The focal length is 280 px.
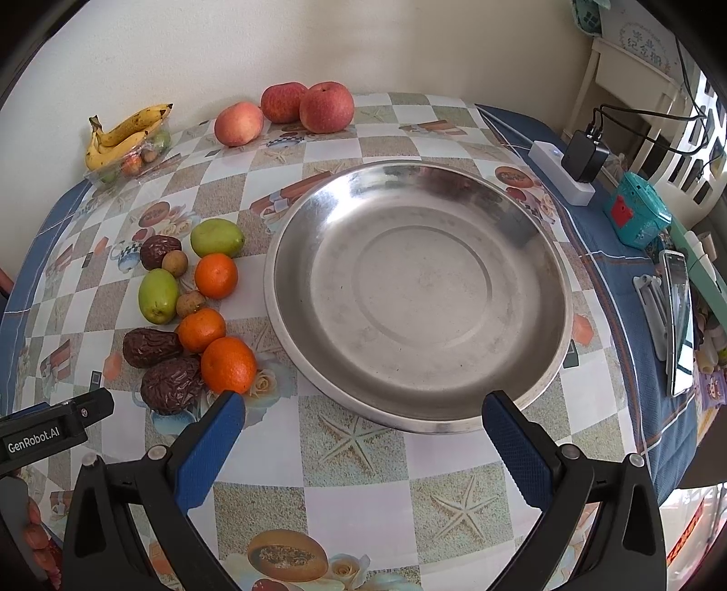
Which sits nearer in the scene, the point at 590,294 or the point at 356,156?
the point at 590,294

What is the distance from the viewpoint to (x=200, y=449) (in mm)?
68

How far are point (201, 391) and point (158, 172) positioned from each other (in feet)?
1.202

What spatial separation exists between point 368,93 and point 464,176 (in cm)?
30.8

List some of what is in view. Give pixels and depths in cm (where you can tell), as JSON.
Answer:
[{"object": "teal box", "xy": [636, 211]}, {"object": "phone", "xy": [677, 314]}, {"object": "large round stainless-steel dish", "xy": [417, 291], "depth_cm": 21.3}, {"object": "black plug", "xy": [568, 170], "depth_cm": 26.0}]

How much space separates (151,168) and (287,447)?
0.483 meters

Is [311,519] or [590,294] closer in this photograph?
[311,519]

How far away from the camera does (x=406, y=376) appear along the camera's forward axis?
0.183 meters

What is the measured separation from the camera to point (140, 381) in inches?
6.92

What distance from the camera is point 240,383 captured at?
15.7cm

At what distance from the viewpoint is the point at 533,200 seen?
25.5 centimetres

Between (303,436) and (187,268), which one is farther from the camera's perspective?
(187,268)

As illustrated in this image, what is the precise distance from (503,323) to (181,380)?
0.240 m

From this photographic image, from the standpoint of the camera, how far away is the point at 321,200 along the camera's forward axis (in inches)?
8.67

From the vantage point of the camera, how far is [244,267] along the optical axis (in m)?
0.224

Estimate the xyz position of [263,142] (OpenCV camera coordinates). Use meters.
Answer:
(-0.136, -0.235, 0.318)

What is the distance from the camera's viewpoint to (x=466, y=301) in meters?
0.209

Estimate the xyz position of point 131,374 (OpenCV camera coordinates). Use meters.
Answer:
(-0.203, 0.054, 0.178)
